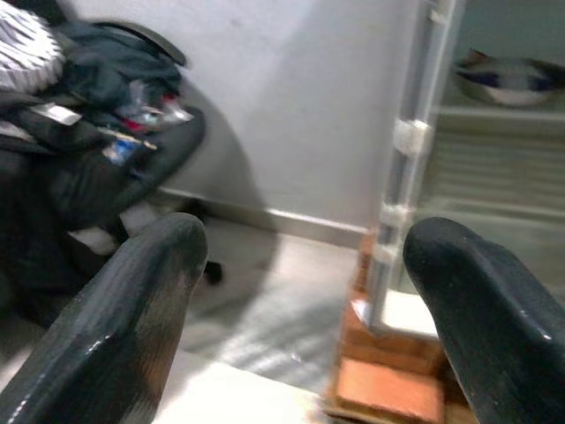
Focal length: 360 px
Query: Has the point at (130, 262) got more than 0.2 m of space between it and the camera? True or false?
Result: false
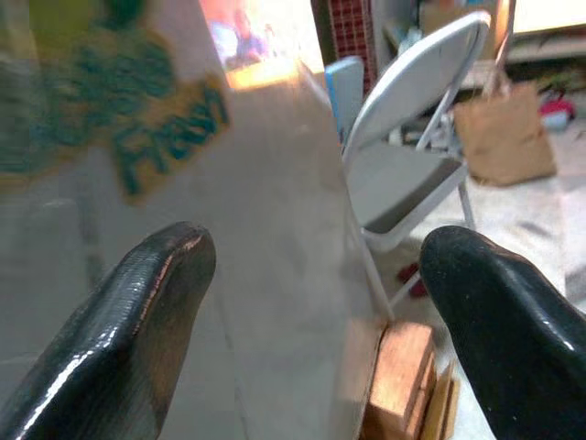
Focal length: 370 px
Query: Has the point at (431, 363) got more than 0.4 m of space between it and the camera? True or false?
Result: true
